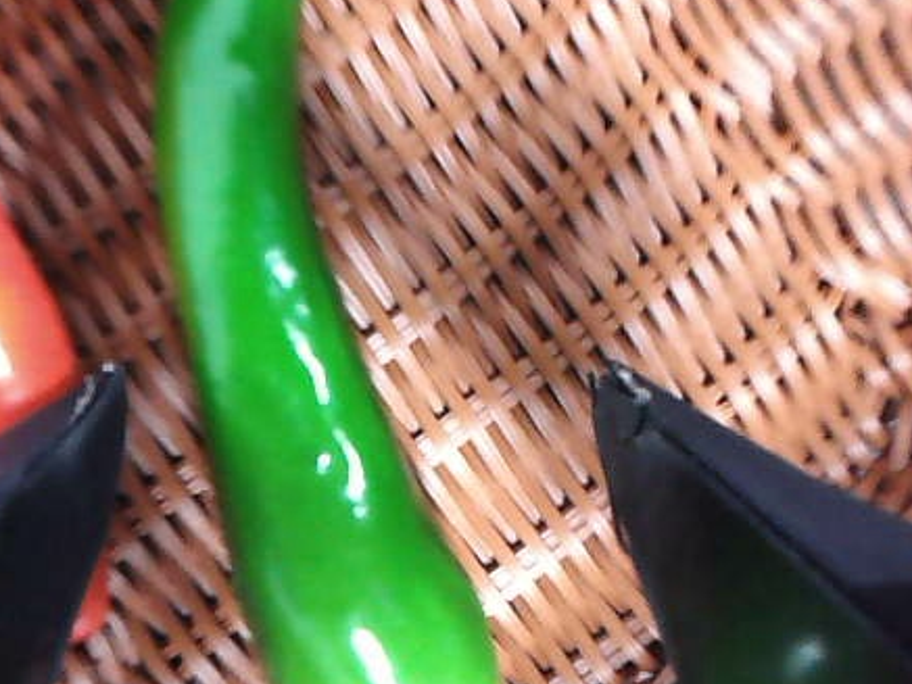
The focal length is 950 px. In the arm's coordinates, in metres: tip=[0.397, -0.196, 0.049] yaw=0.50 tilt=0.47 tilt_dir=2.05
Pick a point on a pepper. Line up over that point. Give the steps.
Pepper: at (255, 270)
Spot straight below the gripper: (363, 393)
Error right in the picture ≈ -0.016 m
Error up in the picture ≈ 0.018 m
Picture right, in the arm's axes = (cos(yaw), sin(yaw)) = (cos(0.50), sin(0.50)) = (0.878, 0.479)
Picture up, in the arm's axes = (-sin(yaw), cos(yaw)) = (-0.479, 0.878)
Move = error right * picture right + error up * picture up = -0.016 * (0.878, 0.479) + 0.018 * (-0.479, 0.878) = (-0.023, 0.008) m
Target = tip + move = (0.397, -0.196) + (-0.023, 0.008) = (0.374, -0.188) m
Length of the move = sqrt((-0.023)^2 + 0.008^2) = 0.024 m
Lined up before the move (within 0.02 m)? 0.024 >= 0.02, so no
